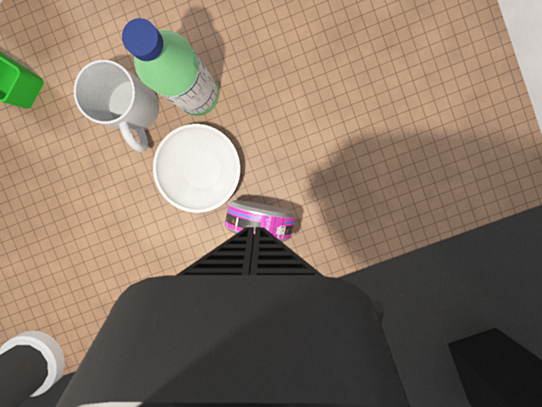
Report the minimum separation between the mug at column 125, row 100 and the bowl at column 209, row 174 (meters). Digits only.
0.012
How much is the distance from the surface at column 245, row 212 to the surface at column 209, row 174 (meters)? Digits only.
0.108
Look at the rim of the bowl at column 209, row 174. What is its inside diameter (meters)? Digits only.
0.106
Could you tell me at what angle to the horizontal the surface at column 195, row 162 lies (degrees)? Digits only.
0
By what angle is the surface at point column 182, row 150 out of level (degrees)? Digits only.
26
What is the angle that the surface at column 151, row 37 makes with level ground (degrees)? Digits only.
0
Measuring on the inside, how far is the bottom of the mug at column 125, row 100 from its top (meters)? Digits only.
0.069
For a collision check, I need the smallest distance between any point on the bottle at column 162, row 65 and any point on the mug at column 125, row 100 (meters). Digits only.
0.023
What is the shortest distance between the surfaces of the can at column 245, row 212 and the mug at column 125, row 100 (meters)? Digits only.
0.126
